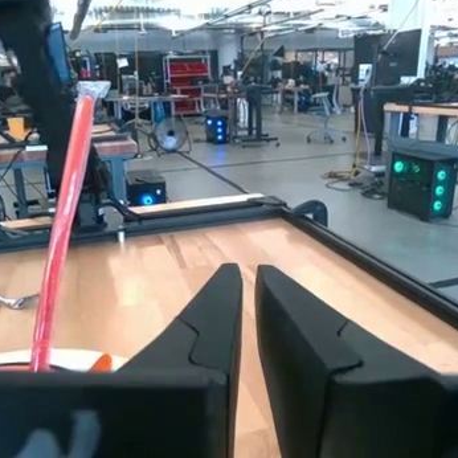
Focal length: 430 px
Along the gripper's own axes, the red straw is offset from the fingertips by 5.9 centimeters left, 3.2 centimeters up and 7.4 centimeters forward.
